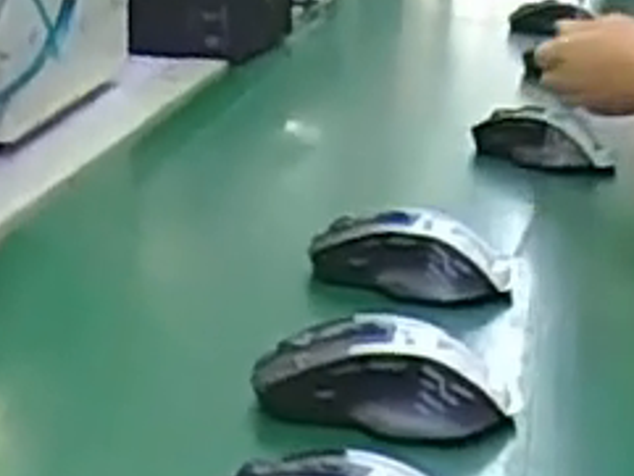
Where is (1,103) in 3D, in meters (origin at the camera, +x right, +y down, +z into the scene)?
(-0.228, -0.097, 1.072)

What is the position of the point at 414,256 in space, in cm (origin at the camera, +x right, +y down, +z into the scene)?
(5.4, 1.0, 81.9)

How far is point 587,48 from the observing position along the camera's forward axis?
1.081 m

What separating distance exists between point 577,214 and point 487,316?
0.317 metres

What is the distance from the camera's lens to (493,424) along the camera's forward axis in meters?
0.653

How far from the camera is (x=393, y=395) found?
64.3cm

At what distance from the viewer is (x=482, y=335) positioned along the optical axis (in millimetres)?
801

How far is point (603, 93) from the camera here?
112.0cm

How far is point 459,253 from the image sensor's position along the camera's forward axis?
0.821 m

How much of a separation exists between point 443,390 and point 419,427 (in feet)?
0.062

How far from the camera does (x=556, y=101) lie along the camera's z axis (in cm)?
113.8

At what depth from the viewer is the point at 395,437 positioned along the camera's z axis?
64.3 centimetres

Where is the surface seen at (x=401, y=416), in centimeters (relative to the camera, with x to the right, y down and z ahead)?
(3.6, 7.7, 64.4)

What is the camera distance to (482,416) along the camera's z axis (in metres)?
0.651
